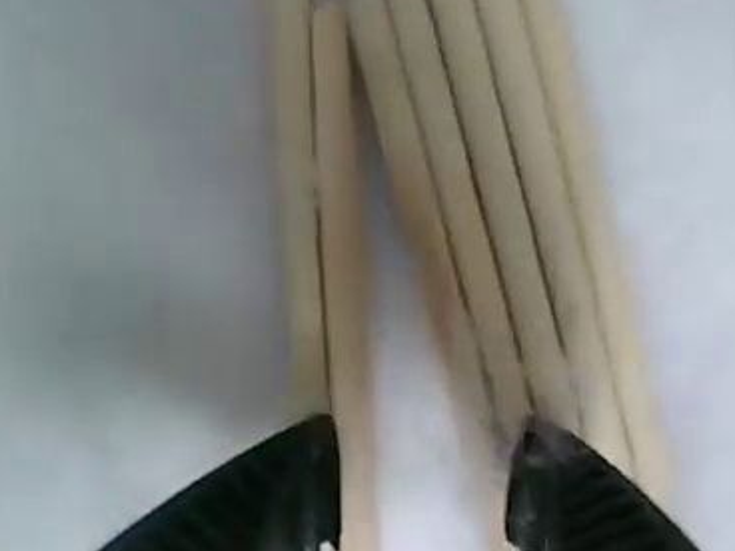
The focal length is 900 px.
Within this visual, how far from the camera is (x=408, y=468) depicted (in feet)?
0.443

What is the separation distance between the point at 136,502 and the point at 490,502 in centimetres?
5.3

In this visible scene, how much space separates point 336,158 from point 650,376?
5.8 cm

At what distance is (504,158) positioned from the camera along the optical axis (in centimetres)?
12.9

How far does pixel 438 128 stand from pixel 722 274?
0.159 ft

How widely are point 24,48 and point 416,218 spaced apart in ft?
0.188

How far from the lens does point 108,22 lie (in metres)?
0.122

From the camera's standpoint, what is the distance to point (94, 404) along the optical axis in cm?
12.9

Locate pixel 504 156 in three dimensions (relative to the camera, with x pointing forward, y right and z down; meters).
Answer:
(0.129, 0.020, -0.017)

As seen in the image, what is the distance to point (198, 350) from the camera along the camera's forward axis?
0.130 meters

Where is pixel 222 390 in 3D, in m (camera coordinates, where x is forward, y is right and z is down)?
(0.131, -0.021, 0.017)

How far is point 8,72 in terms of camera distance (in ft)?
0.399

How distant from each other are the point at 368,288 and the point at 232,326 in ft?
0.067

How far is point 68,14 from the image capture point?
121 millimetres

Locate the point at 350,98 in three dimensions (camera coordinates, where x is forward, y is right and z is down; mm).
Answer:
(129, -2, -25)

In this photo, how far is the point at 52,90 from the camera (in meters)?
0.122

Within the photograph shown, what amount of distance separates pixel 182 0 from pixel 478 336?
0.205 ft

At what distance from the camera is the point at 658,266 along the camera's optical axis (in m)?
0.134
